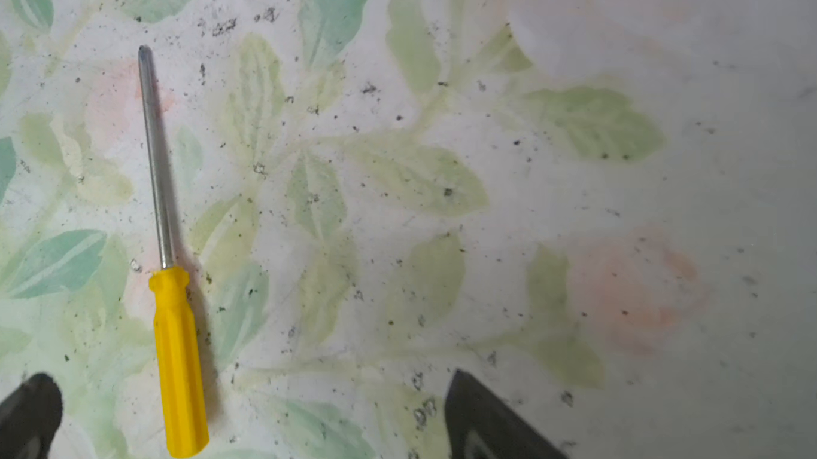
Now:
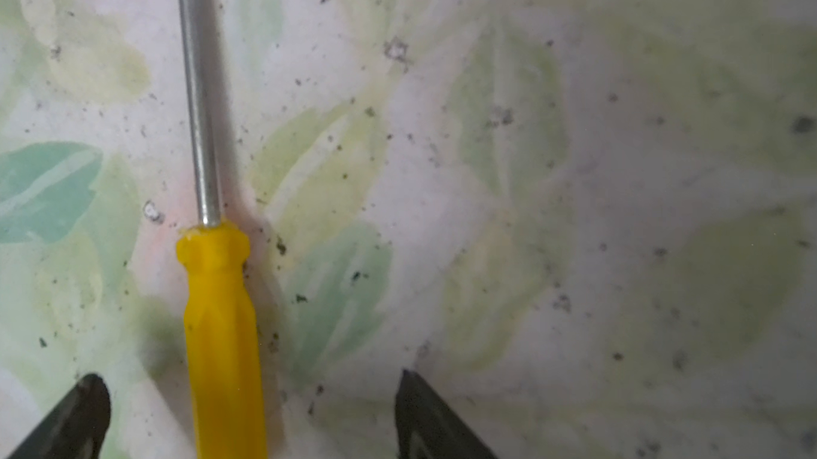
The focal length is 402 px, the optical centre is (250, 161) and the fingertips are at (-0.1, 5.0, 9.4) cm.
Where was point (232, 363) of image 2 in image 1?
[181, 344]
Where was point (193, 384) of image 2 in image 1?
[159, 366]
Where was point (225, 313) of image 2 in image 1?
[176, 316]
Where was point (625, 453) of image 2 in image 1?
[406, 381]
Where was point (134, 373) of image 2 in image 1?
[125, 370]
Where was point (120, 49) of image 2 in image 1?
[117, 176]
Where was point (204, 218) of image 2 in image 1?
[163, 264]
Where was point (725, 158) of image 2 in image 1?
[418, 211]
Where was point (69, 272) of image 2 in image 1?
[85, 308]
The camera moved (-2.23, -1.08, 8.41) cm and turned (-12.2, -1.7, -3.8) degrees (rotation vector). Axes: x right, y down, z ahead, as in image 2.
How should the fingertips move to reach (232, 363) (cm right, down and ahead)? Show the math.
Match in image 1: (181, 344)
Lens distortion: small
Corrected for the turn = (181, 344) rotated by (12.2, 1.7, 3.8) degrees = (189, 244)
Parallax in y = 244 - 363 = -119 px
Pixels from centre = 244 - 161 = 83 px
Depth = (focal length * move down - pixels from centre * move ahead) / parallax = (402 * (-1.08) - 83 * 8.41) / (-119) = (-434.16 - 698.03) / (-119) = -1132.19 / (-119) = 9.5 cm
Right of the camera ≈ -0.4 cm
Down from the camera ≈ 4.5 cm
Offset = (right, down, depth) - fingertips = (-0.4, 4.5, 9.5) - (-0.1, 5.0, 9.4) = (-0.3, -0.5, 0.1) cm
Is that point where the fingertips would close? yes
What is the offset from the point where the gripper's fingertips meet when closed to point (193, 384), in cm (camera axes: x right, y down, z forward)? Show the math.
Match in image 1: (159, 366)
Lens distortion: small
Corrected for the turn = (159, 366) rotated by (12.2, 1.7, 3.8) degrees = (168, 261)
Parallax in y = 261 - 384 = -123 px
Pixels from centre = 261 - 161 = 100 px
Depth = (focal length * move down - pixels from centre * move ahead) / parallax = (402 * (-1.08) - 100 * 8.41) / (-123) = (-434.16 - 841) / (-123) = -1275.16 / (-123) = 10.4 cm
Right of the camera ≈ -1.5 cm
Down from the camera ≈ 5.4 cm
Offset = (right, down, depth) - fingertips = (-1.5, 5.4, 10.4) - (-0.1, 5.0, 9.4) = (-1.4, 0.4, 1.0) cm
Is that point where the fingertips would close? maybe
